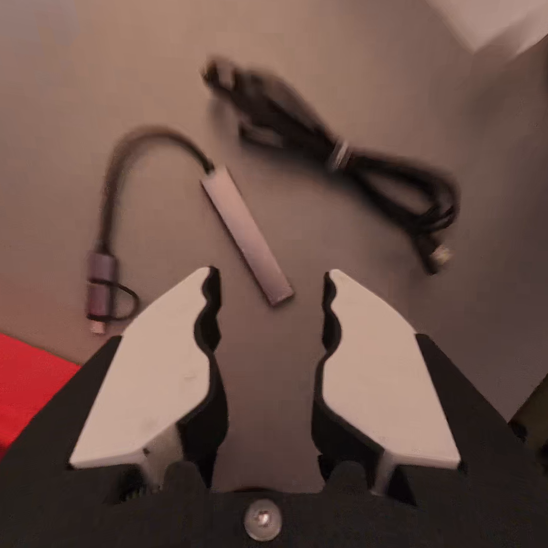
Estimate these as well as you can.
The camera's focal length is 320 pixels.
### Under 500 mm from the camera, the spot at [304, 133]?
Yep

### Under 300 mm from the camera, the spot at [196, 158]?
Yep

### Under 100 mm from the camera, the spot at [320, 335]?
Nope

